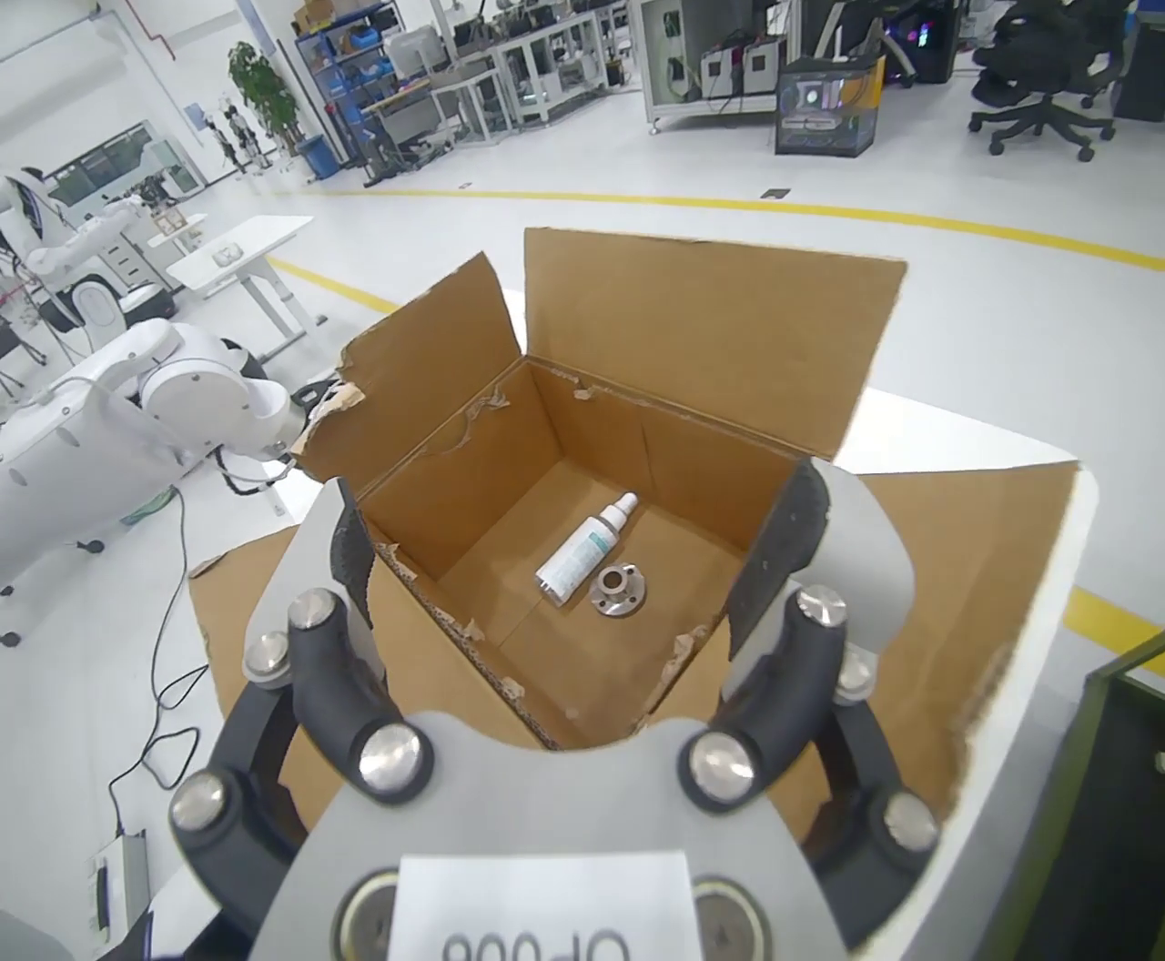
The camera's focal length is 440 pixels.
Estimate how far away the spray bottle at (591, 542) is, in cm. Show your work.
Actual span ≈ 13.7 cm
Opposite edges: (545, 593), (635, 496)
Apparent span = √((635 − 545)² + (593 − 496)²) = 132 px
Depth = focal length × actual span ÷ apparent span = 440 × 13.7 ÷ 132 = 45.7 cm
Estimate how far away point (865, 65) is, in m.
1.910
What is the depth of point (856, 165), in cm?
207.8
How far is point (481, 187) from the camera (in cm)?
351.8
